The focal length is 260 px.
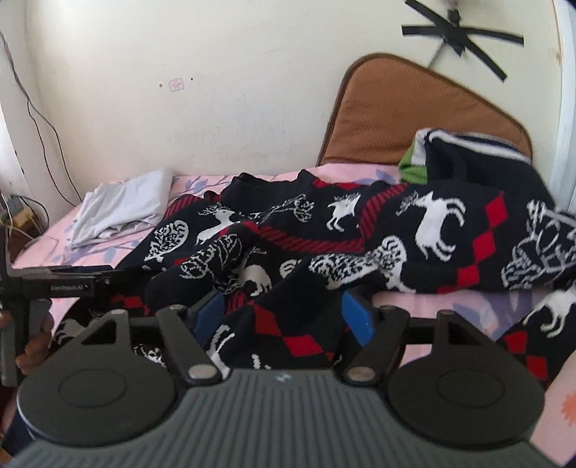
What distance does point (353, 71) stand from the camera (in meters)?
0.303

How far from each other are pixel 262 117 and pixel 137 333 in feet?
1.240

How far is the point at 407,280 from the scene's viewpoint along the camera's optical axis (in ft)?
0.651

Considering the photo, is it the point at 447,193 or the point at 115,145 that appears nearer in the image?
the point at 447,193

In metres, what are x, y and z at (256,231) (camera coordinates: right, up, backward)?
(-0.029, 0.001, -0.270)

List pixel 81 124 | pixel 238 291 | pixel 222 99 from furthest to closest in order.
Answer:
pixel 81 124
pixel 222 99
pixel 238 291

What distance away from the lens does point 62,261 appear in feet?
1.186

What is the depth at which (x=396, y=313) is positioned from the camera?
0.284 feet

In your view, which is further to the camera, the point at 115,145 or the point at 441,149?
the point at 115,145

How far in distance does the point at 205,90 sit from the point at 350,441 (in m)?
0.456

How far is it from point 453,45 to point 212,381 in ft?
1.303

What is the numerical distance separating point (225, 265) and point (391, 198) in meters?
0.168

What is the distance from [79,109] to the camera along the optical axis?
1.507 feet

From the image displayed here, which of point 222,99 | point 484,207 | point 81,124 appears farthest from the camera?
point 81,124

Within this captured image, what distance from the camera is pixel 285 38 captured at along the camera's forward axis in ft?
0.959

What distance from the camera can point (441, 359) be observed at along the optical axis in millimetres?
55

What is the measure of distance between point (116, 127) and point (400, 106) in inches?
21.94

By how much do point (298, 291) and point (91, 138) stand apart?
64.9 cm

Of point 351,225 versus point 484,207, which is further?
point 351,225

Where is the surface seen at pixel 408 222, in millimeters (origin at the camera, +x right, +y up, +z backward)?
(110, 9, -220)

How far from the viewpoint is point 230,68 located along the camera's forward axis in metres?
0.341

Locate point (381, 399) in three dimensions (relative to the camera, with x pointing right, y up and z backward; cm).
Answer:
(2.1, -3.6, -4.6)

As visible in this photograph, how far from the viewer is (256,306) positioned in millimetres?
198
